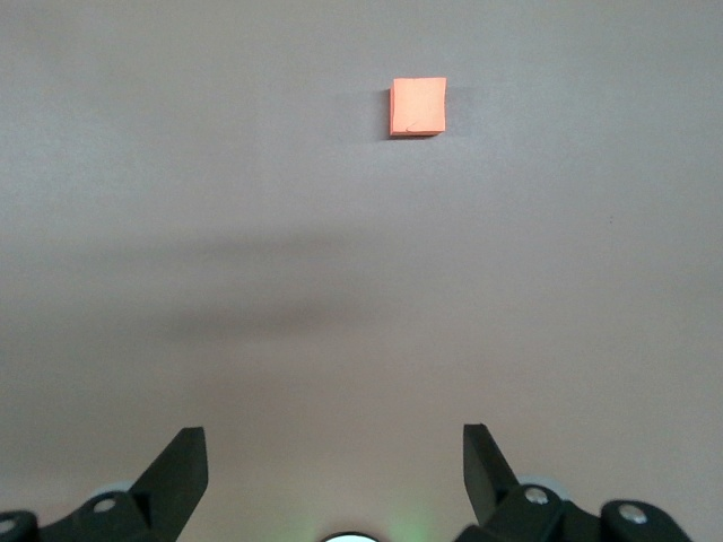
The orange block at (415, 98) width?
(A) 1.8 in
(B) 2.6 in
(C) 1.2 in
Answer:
B
